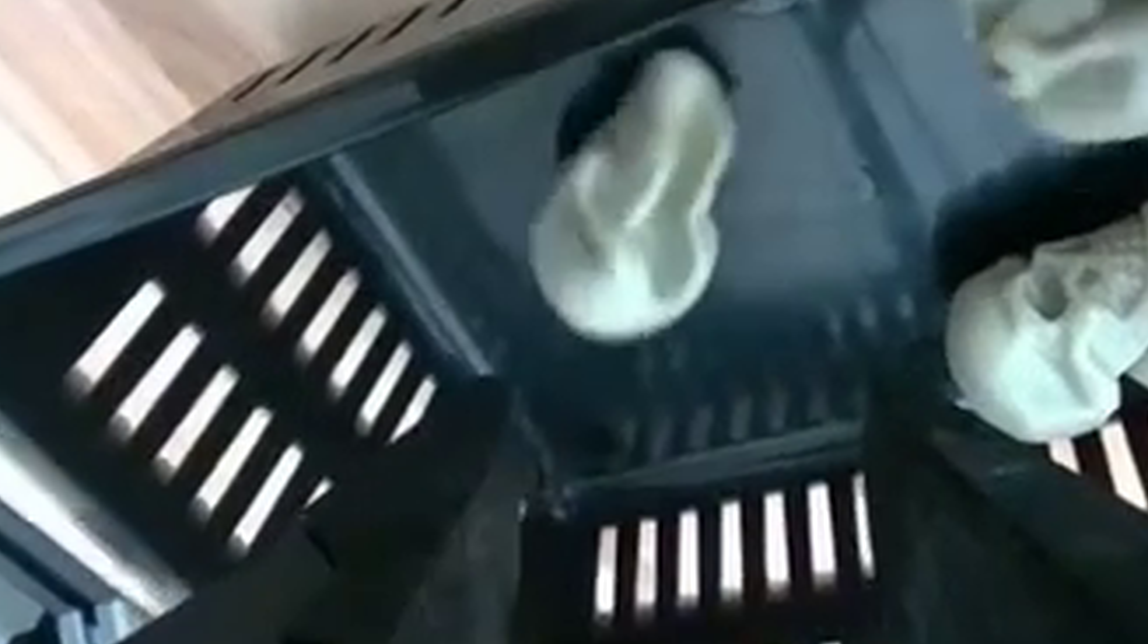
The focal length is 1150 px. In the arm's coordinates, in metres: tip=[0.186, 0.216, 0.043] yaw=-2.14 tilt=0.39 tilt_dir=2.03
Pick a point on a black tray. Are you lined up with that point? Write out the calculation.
Black tray: pixel (201, 292)
Spot straight below the gripper: (767, 180)
Offset right in the image: about -0.058 m
Offset up in the image: about -0.002 m
Image right, in the arm's axes = (cos(yaw), sin(yaw)) = (cos(-2.14), sin(-2.14)) = (-0.539, -0.842)
Image up, in the arm's axes = (-sin(yaw), cos(yaw)) = (0.842, -0.539)
Move = offset right * image right + offset up * image up = -0.058 * (-0.539, -0.842) + (-0.002) * (0.842, -0.539) = (0.030, 0.050) m
Target = tip + move = (0.186, 0.216) + (0.030, 0.050) = (0.216, 0.266) m
Distance to move = sqrt(0.030^2 + 0.050^2) = 0.058 m
Lined up (within 0.02 m)? 0.058 >= 0.02, so no
